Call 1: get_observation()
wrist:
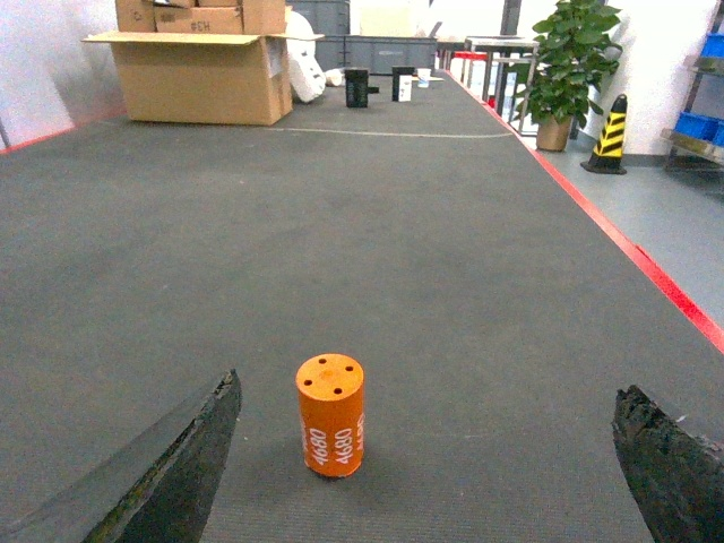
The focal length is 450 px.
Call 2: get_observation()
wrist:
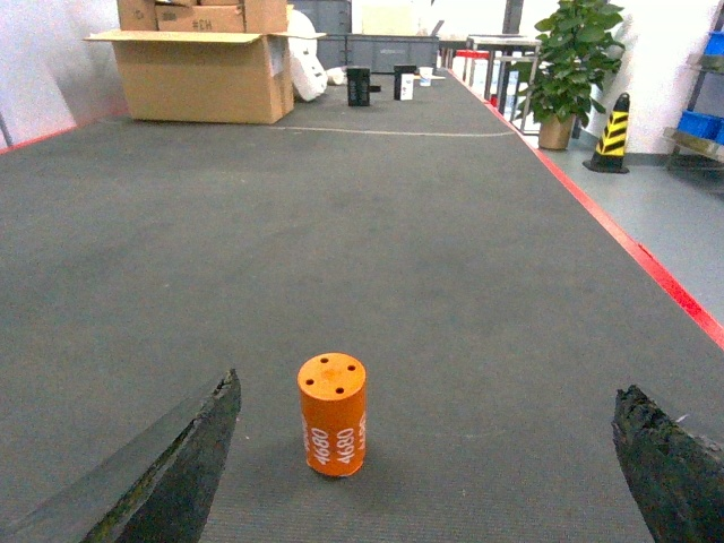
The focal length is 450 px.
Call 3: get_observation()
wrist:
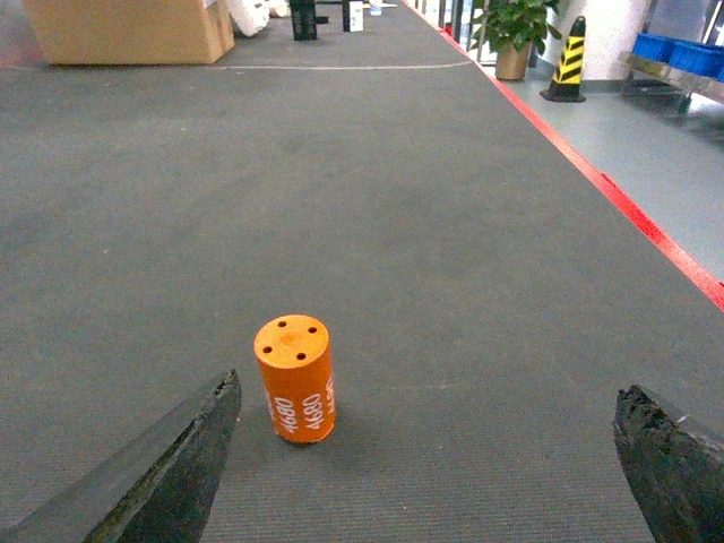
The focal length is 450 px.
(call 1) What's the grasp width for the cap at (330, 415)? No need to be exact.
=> 4 centimeters
